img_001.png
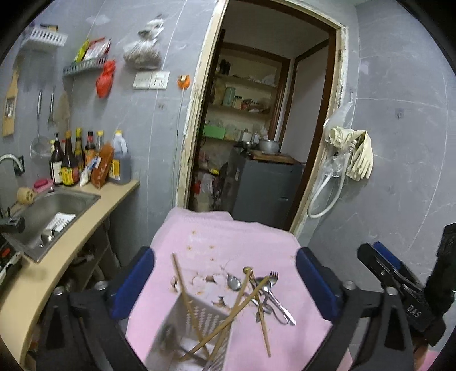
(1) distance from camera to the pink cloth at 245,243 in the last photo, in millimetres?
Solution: 549
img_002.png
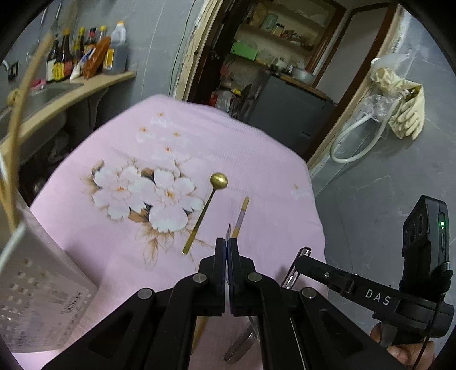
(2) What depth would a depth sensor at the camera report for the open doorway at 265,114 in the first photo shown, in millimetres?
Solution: 1922
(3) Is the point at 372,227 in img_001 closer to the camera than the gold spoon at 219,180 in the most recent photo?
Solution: No
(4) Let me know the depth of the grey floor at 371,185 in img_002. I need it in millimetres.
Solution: 515
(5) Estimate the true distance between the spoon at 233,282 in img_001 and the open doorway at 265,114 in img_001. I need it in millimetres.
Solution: 2014
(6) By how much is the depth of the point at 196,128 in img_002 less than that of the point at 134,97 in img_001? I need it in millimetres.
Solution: 297
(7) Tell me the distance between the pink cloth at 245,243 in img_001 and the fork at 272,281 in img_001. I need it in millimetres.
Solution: 164
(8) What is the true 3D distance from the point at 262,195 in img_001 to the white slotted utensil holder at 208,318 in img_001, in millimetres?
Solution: 1160
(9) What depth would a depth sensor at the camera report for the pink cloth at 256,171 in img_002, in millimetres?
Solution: 339
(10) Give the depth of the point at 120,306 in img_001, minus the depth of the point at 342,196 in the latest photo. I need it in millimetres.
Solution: -616
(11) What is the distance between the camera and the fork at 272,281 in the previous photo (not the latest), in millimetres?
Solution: 417
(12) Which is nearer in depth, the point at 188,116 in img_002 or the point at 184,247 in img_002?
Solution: point at 184,247 in img_002
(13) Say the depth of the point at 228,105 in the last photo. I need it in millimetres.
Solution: 1440
